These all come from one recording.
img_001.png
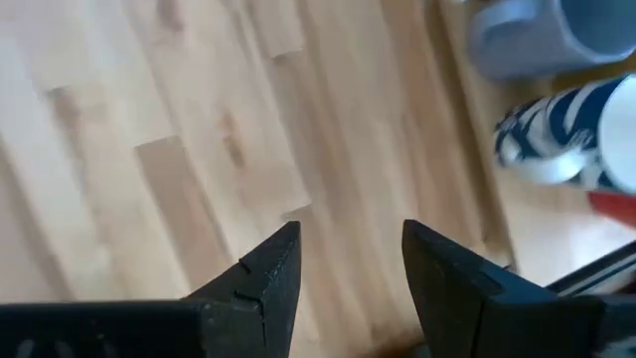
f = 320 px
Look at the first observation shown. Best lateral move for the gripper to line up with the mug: right.
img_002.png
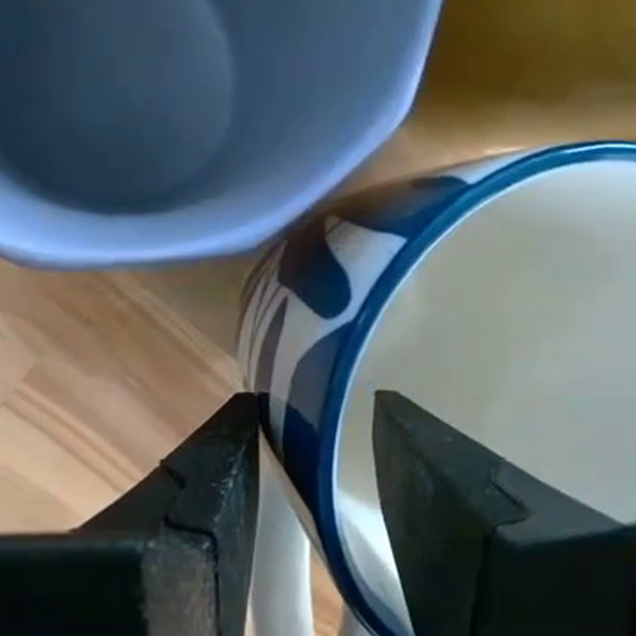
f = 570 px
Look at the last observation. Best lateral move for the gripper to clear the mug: right.
